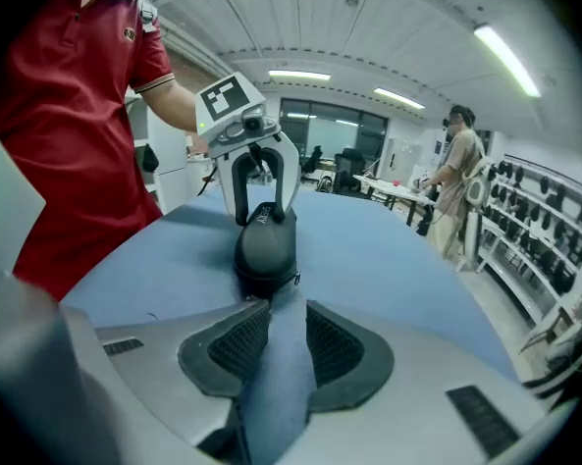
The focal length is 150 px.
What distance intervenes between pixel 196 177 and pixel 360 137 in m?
5.054

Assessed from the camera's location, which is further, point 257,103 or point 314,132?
point 314,132

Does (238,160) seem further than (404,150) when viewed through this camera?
No

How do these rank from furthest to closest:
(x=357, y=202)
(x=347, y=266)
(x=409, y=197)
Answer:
(x=409, y=197) > (x=357, y=202) > (x=347, y=266)

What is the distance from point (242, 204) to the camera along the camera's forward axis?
0.176m

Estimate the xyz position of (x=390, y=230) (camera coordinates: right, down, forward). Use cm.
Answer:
(25.7, -0.5, 34.4)

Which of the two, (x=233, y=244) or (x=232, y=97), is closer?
(x=232, y=97)

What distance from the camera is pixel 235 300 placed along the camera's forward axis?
15.1 cm

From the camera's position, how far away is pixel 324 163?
4178 millimetres

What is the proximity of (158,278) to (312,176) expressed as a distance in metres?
4.674

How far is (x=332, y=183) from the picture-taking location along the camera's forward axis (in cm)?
344.3

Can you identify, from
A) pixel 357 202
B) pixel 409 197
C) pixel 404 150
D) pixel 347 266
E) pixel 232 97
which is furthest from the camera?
pixel 404 150

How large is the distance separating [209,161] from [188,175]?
0.437 m

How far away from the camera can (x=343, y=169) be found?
2296 mm

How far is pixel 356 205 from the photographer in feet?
1.541

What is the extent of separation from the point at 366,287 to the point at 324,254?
8.4 cm

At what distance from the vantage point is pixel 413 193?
1250 millimetres

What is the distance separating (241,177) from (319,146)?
15.835 ft

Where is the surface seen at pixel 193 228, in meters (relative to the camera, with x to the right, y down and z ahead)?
(-0.195, -0.008, 0.265)

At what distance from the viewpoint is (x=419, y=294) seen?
16.9 centimetres

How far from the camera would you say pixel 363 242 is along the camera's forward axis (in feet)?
0.923

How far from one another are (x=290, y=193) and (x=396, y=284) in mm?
202

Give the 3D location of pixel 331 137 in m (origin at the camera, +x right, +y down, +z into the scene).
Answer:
(1.370, -3.181, 4.375)
